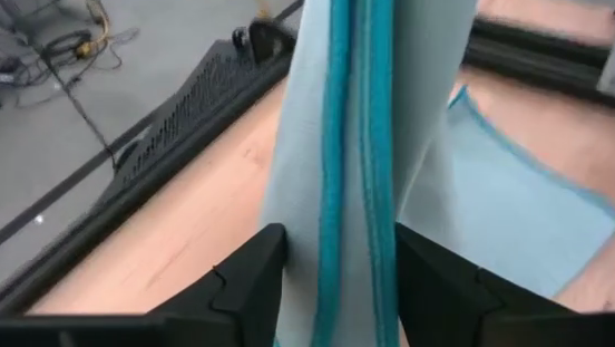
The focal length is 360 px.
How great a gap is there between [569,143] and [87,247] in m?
0.42

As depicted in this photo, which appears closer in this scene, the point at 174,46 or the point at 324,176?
the point at 324,176

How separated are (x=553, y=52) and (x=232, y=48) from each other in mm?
766

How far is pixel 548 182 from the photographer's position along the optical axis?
293 millimetres

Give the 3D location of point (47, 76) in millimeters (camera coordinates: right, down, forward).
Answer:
(-1447, -539, 1971)

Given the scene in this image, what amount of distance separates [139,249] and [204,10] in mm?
2283

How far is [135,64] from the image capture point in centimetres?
196.1

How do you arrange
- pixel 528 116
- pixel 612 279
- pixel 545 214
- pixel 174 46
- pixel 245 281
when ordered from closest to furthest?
pixel 245 281 → pixel 612 279 → pixel 545 214 → pixel 528 116 → pixel 174 46

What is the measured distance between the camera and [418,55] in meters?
0.10

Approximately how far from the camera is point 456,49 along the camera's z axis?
101 mm

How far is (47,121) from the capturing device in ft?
5.71

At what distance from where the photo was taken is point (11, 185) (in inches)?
59.14

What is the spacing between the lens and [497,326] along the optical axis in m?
0.06

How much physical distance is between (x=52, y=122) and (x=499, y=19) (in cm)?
197.2

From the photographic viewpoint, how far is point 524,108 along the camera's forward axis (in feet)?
1.13

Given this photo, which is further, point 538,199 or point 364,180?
point 538,199

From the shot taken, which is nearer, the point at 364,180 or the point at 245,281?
the point at 245,281

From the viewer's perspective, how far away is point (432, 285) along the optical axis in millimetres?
75

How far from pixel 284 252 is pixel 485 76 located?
35.8 centimetres

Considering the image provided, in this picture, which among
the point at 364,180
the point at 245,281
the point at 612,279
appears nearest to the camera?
the point at 245,281

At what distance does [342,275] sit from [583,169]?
0.29m

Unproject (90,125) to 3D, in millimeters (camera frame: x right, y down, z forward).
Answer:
(-1028, -227, 1687)

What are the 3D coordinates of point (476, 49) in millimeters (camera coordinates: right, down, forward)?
(177, -130, 380)
